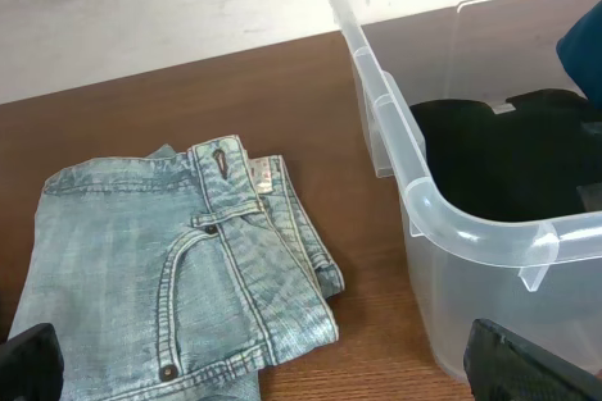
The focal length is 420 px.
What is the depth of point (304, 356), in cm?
24.4
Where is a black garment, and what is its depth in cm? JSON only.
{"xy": [515, 158], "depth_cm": 23.1}
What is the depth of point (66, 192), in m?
0.333
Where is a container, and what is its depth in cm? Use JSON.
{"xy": [455, 28], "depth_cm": 32.9}
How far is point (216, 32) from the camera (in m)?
0.582
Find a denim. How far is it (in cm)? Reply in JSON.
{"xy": [176, 291], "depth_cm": 26.5}
